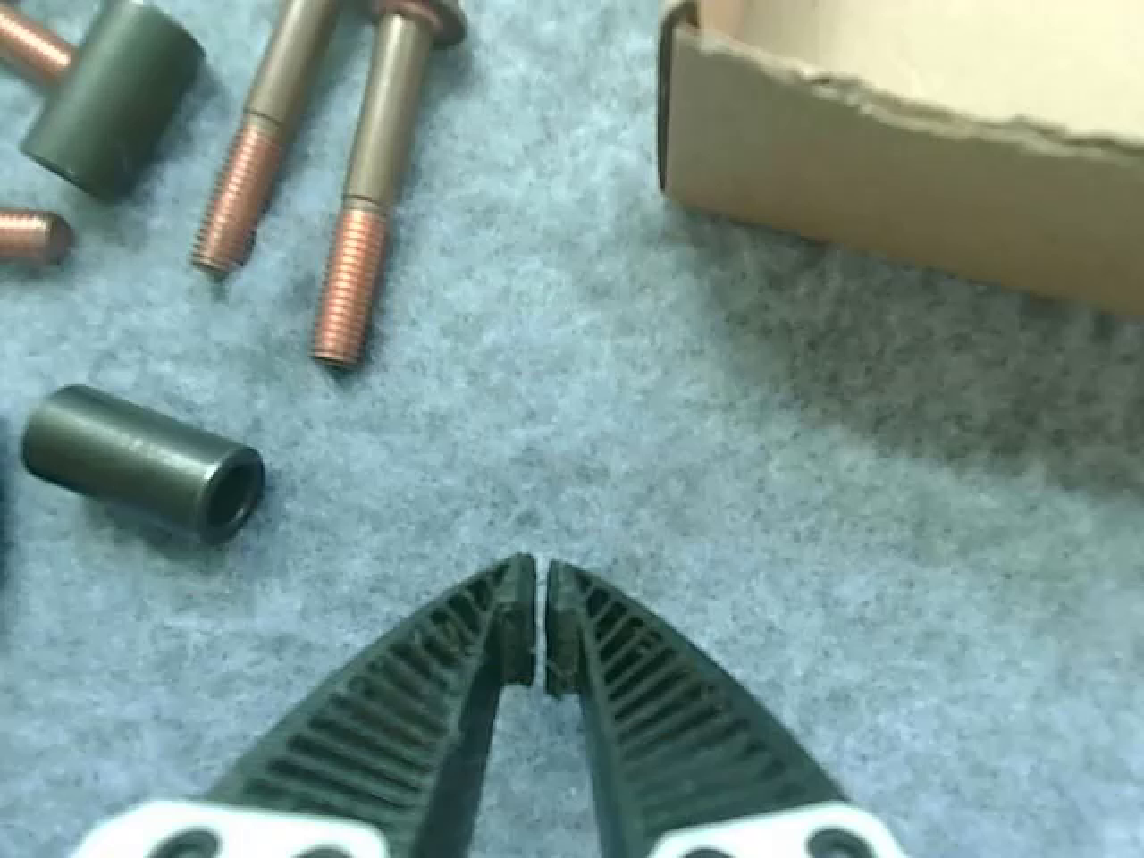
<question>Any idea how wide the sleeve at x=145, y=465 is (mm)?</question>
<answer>15 millimeters</answer>
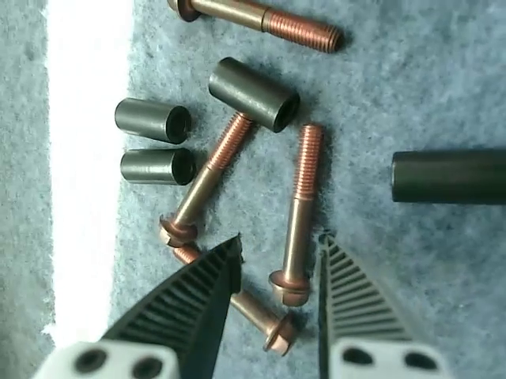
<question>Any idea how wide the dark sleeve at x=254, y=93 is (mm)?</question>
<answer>16 millimeters</answer>
